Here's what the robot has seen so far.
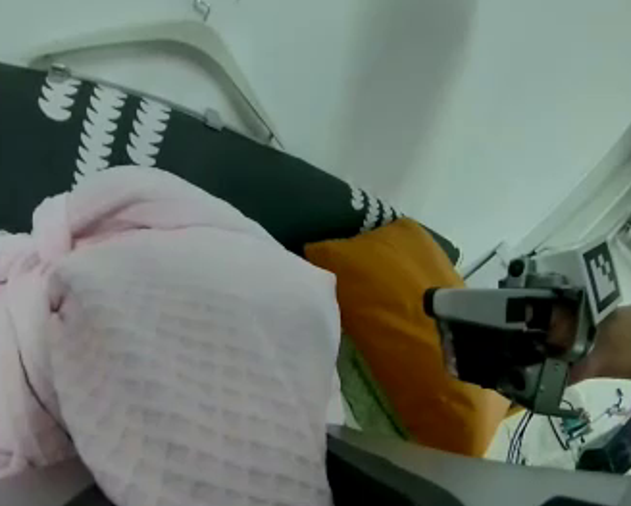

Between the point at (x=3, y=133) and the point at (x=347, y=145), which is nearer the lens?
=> The point at (x=3, y=133)
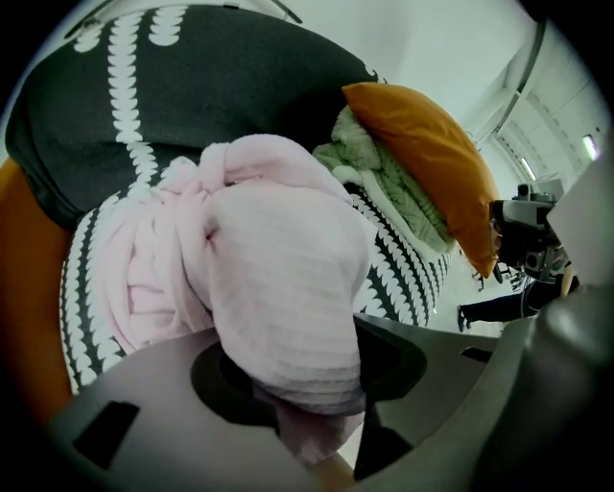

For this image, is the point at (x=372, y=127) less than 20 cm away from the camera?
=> No
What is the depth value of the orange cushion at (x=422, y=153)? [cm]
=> 20.8 cm
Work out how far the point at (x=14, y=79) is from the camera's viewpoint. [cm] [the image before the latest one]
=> 24.4 cm
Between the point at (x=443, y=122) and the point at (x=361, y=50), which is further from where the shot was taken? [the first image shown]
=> The point at (x=443, y=122)
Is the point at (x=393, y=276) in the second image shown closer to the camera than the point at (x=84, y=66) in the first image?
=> Yes
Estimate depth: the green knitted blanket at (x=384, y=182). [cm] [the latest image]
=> 32.0 cm
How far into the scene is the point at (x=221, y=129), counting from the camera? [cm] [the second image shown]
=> 20.2 cm
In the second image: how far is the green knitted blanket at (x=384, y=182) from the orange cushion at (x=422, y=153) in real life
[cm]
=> 11.8 cm
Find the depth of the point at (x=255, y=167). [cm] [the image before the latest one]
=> 54.4 cm
